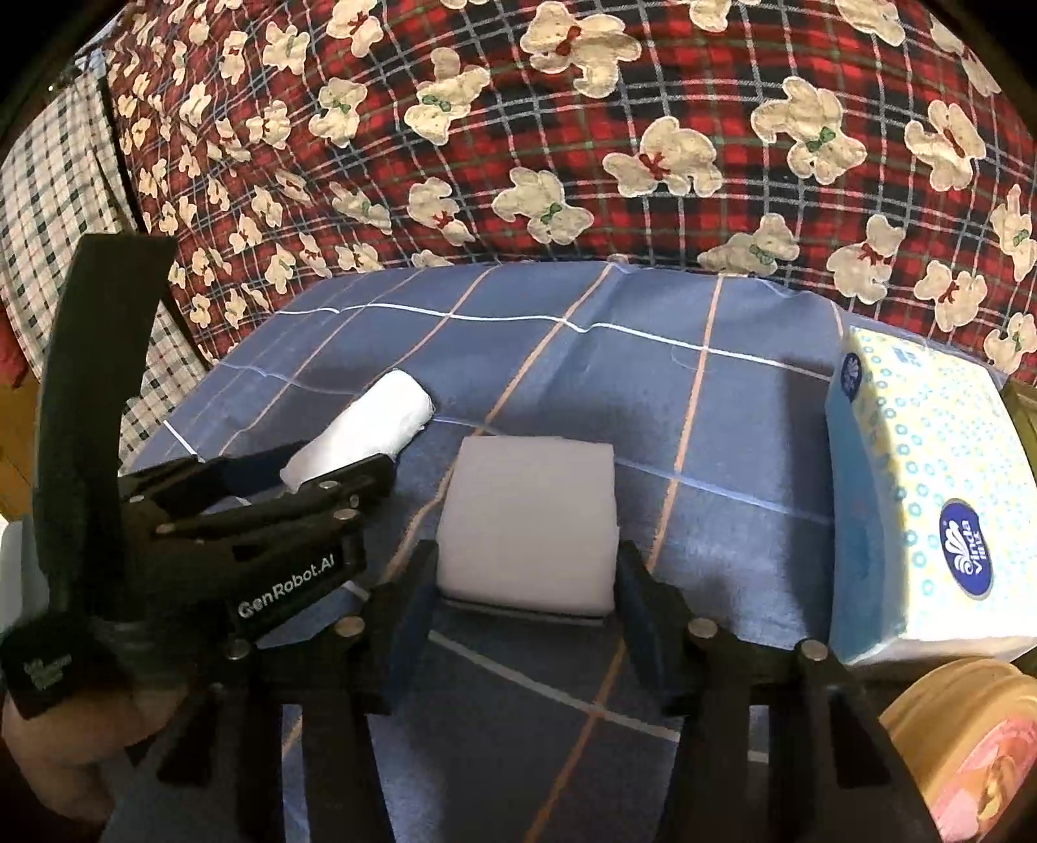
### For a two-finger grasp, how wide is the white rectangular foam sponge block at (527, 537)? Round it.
2 inches

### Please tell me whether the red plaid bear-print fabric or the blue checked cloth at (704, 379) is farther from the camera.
the red plaid bear-print fabric

